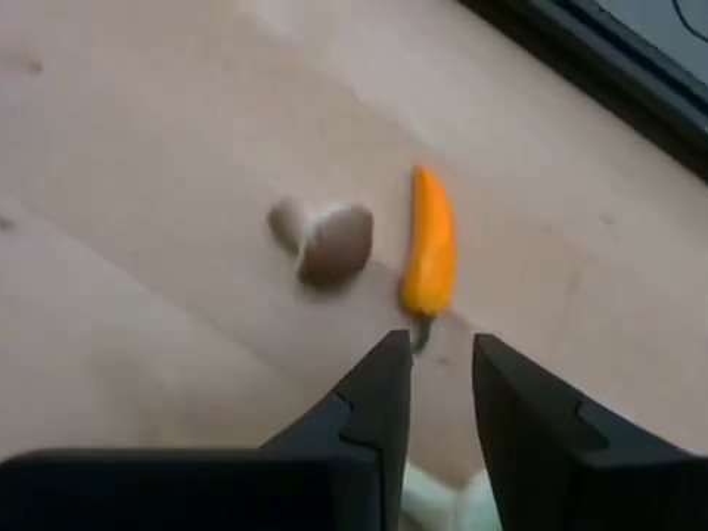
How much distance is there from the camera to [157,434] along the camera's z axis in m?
0.14

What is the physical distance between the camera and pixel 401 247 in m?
0.16

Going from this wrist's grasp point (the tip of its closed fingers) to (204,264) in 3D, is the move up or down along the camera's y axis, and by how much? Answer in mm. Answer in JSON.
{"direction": "up", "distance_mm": 19}

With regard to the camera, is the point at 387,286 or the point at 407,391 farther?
the point at 387,286

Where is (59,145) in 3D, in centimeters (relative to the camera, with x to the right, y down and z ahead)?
(-9.0, -3.7, 15.7)

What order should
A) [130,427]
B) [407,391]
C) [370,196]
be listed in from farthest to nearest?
[370,196], [130,427], [407,391]

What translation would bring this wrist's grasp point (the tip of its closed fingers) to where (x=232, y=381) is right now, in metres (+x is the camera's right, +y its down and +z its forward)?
(-0.057, 0.015, 0.038)

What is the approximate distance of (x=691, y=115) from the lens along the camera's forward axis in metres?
0.17

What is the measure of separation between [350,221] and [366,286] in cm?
2.2

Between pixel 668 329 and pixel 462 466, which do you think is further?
pixel 668 329

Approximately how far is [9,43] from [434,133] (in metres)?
0.14

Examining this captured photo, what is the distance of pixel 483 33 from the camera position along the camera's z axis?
7.48 inches

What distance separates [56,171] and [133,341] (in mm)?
58

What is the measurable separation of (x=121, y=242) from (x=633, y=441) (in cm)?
14.4

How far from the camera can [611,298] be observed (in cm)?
16.8

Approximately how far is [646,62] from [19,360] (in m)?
0.23

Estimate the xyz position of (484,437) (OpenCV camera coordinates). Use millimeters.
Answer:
(26, 34, 93)

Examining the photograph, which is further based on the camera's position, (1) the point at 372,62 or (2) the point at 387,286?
(1) the point at 372,62

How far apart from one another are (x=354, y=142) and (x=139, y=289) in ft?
0.28

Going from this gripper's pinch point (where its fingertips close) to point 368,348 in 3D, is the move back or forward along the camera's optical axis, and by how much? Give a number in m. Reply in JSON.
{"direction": "forward", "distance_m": 0.045}

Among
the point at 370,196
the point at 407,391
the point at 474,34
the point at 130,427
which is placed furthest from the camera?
the point at 474,34

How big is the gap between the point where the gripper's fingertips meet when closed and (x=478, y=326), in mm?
56

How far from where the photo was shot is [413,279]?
152 mm

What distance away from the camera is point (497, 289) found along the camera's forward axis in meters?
0.16

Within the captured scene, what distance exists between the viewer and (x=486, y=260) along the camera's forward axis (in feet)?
0.54

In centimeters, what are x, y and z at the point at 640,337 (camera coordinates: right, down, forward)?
(10.6, 2.6, 16.5)

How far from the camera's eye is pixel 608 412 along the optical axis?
6.6 centimetres
